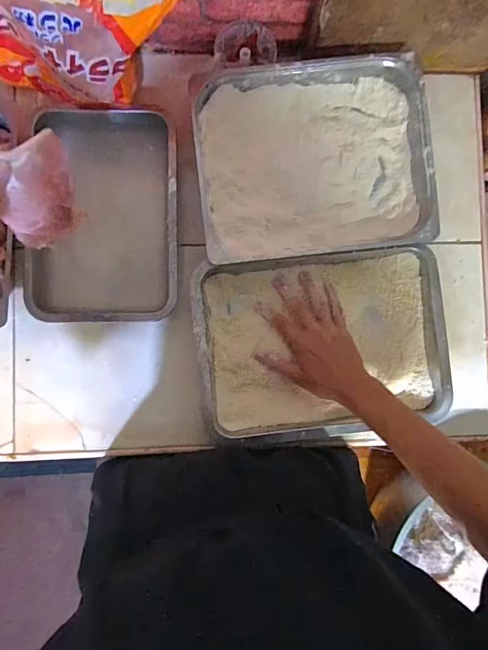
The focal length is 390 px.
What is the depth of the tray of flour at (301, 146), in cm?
55.2
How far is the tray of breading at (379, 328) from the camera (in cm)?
56.9
